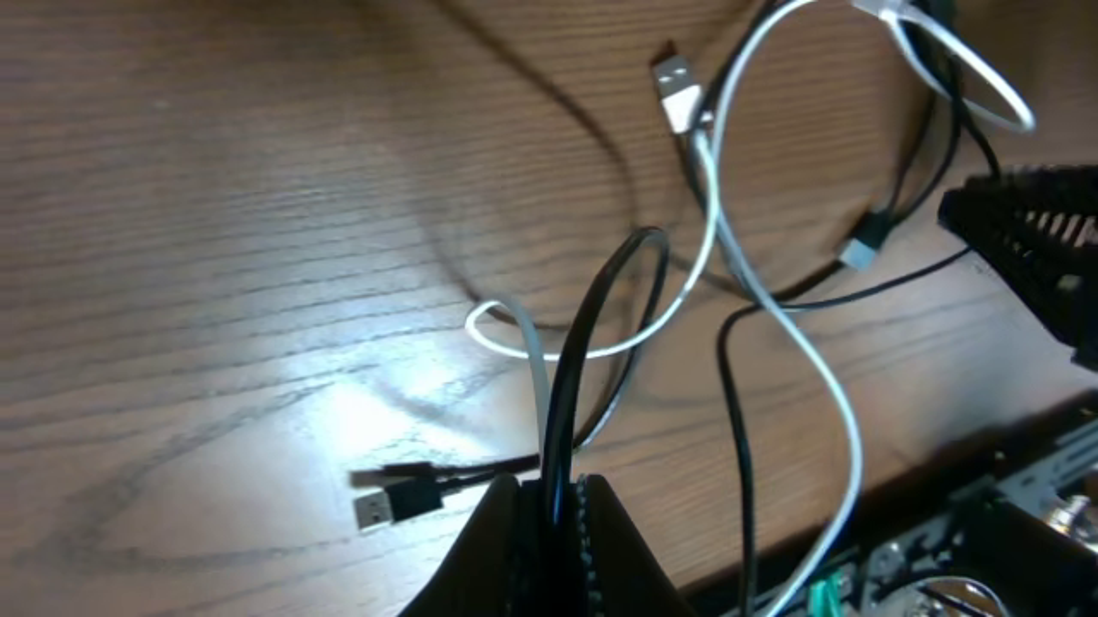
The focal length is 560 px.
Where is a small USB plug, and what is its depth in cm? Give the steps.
Position in the image: (676, 84)
Edge pixels: (667, 60), (691, 120)
Size in the image = √((691 - 667)² + (120 - 60)²) = 65 px
True size ≈ 2.5 cm
Distance = focal length · true size / size in the image = 560 · 2.5 / 65 = 21.5 cm
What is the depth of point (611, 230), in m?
0.227
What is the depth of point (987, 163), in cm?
31.0
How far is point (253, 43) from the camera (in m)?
0.157
